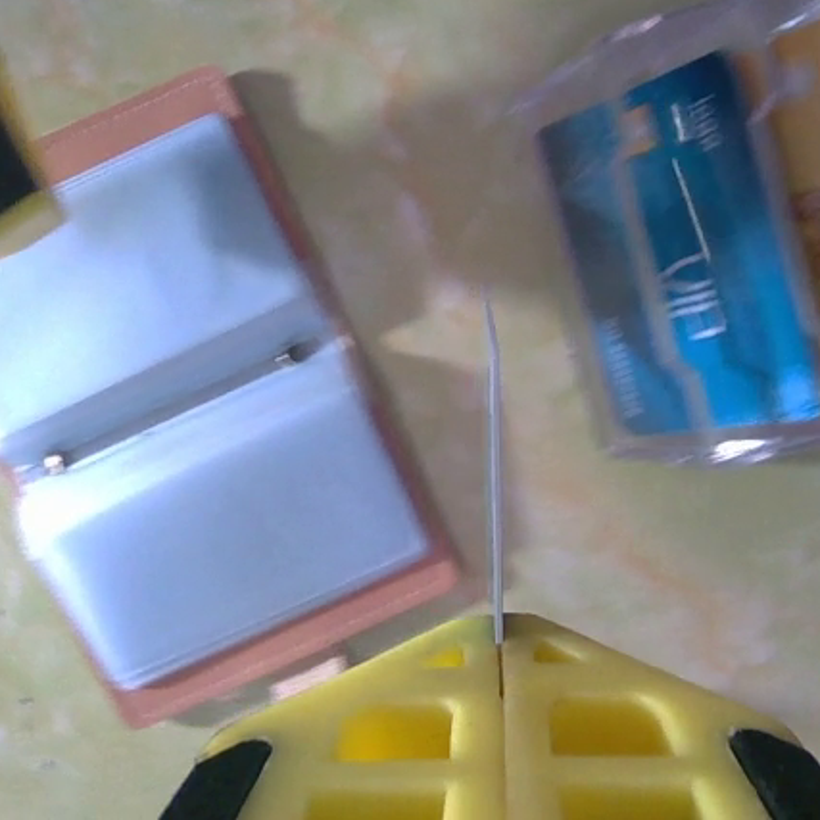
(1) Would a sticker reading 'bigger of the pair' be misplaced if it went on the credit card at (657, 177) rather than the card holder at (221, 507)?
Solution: Yes.
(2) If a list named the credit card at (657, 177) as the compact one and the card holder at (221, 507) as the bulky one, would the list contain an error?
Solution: No.
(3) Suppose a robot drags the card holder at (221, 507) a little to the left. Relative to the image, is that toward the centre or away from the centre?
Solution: Away from the centre.
